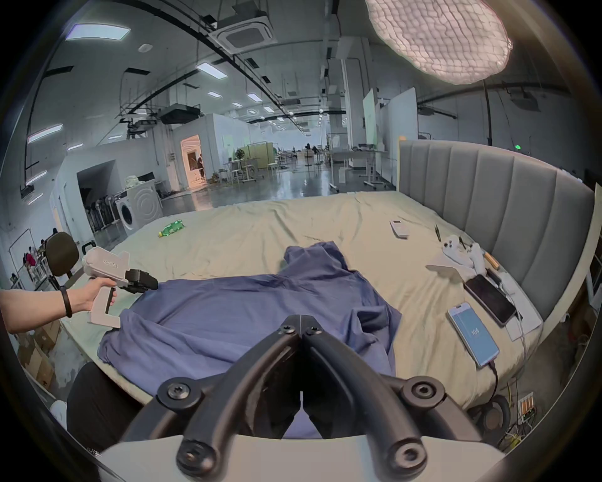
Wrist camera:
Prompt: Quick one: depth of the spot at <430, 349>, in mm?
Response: 220 mm

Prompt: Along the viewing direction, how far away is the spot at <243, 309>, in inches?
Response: 14 in

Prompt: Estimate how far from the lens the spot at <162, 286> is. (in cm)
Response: 43 cm

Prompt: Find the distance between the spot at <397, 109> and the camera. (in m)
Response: 2.32 m

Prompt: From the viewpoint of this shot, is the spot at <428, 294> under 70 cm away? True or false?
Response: true

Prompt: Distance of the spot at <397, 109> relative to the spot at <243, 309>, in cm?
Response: 368 cm

